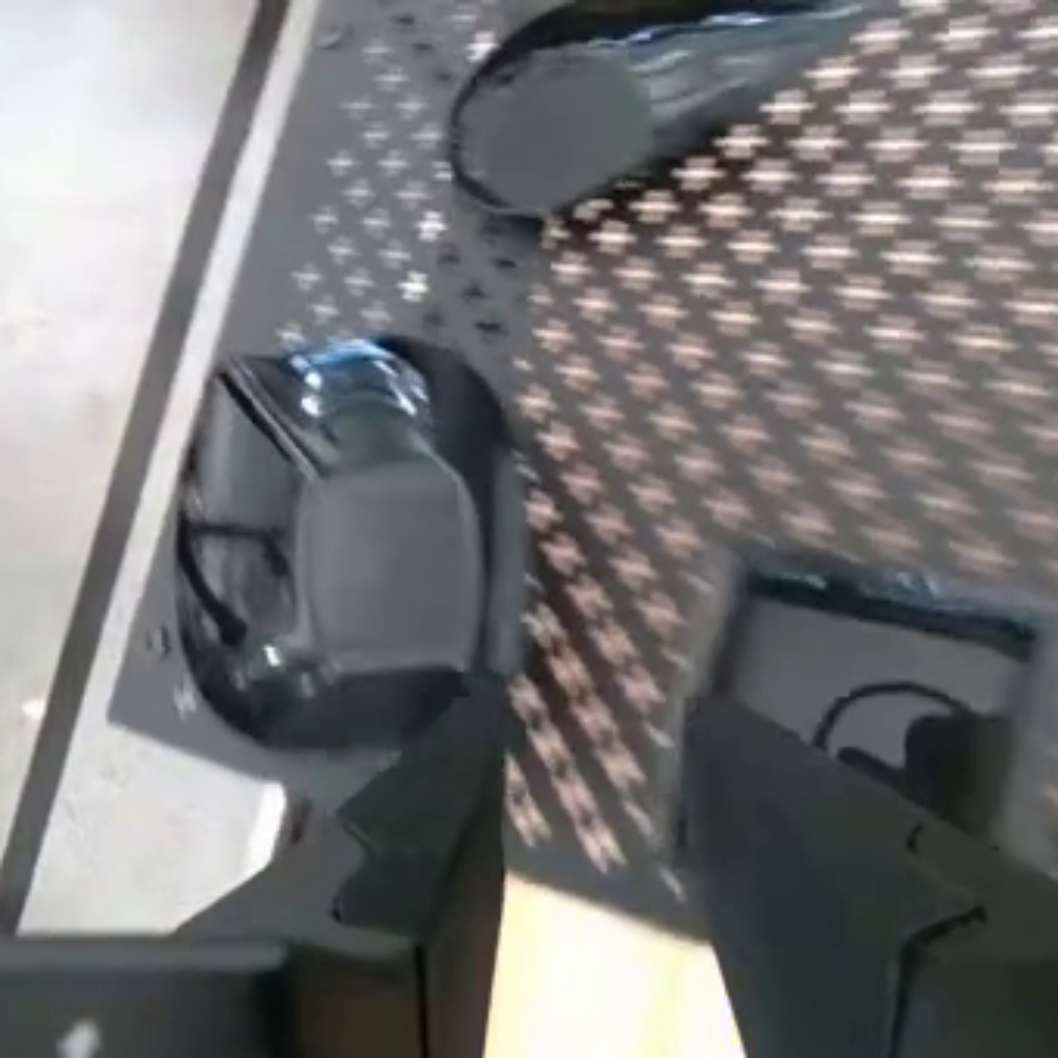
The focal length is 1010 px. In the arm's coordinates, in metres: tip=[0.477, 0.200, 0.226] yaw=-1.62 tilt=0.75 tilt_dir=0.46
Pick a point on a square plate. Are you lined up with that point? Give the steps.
Square plate: pixel (872, 673)
Spot straight below the gripper: (758, 792)
Offset right in the image ≈ 0.021 m
Offset up in the image ≈ 0.019 m
Image right, in the arm's axes = (cos(yaw), sin(yaw)) = (cos(-1.62), sin(-1.62)) = (-0.049, -0.999)
Image up, in the arm's axes = (-sin(yaw), cos(yaw)) = (0.999, -0.049)
Move = offset right × image right + offset up × image up = 0.021 × (-0.049, -0.999) + 0.019 × (0.999, -0.049) = (0.018, -0.022) m
New position = tip + move = (0.477, 0.200) + (0.018, -0.022) = (0.495, 0.178) m
Distance to move = √(0.018² + (-0.022)²) = 0.028 m
Lined up (within 0.02 m)? 0.028 ≥ 0.02, so no
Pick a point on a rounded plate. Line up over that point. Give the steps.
Rounded plate: pixel (346, 546)
Spot straight below the gripper: (758, 792)
Offset right in the image ≈ -0.070 m
Offset up in the image ≈ 0.048 m
Image right, in the arm's axes = (cos(yaw), sin(yaw)) = (cos(-1.62), sin(-1.62)) = (-0.049, -0.999)
Image up, in the arm's axes = (-sin(yaw), cos(yaw)) = (0.999, -0.049)
Move = offset right × image right + offset up × image up = -0.070 × (-0.049, -0.999) + 0.048 × (0.999, -0.049) = (0.051, 0.068) m
New position = tip + move = (0.477, 0.200) + (0.051, 0.068) = (0.528, 0.268) m
Distance to move = √(0.051² + 0.068²) = 0.085 m
Lined up before the move (within 0.02 m)? 0.085 ≥ 0.02, so no
